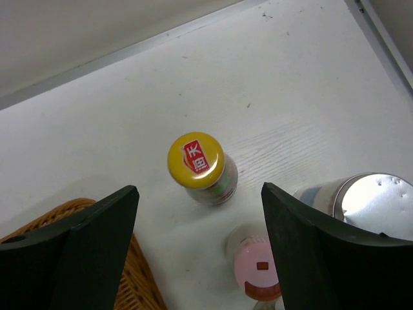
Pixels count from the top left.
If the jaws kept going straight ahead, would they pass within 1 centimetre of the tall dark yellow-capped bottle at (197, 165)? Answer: nope
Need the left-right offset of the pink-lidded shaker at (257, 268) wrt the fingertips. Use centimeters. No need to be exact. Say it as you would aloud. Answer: right five centimetres
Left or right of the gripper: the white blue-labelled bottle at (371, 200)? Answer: right
